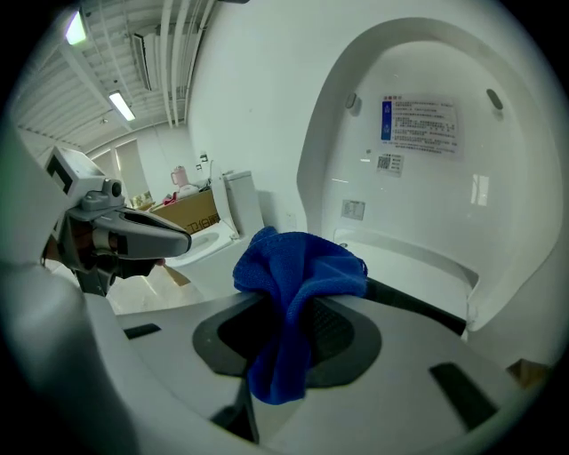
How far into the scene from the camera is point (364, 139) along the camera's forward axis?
216mm

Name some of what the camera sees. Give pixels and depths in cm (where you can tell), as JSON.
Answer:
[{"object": "toilet", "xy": [419, 258]}, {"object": "cloth", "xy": [299, 267], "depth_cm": 10.4}]

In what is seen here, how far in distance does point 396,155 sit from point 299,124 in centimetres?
39.1

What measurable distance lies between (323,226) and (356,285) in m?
0.246

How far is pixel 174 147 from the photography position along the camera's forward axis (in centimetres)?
300.2

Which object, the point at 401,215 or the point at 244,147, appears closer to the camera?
the point at 401,215

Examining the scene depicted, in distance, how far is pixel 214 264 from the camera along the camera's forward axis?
0.648 m

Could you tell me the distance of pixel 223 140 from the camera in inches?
43.00

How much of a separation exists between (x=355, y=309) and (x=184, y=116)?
16.804ft

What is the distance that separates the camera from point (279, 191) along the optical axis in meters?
0.699

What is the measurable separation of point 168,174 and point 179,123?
1.634 m

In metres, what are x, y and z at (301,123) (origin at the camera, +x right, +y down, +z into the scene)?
(0.057, -0.374, 0.429)

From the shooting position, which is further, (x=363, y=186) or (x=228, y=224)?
(x=228, y=224)

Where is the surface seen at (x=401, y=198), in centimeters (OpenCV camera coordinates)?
(20.2, -4.6, 19.2)

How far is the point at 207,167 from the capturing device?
207.6cm

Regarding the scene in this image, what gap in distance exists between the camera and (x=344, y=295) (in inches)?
3.49

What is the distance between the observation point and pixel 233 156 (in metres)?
1.020

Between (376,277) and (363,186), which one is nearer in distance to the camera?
(376,277)
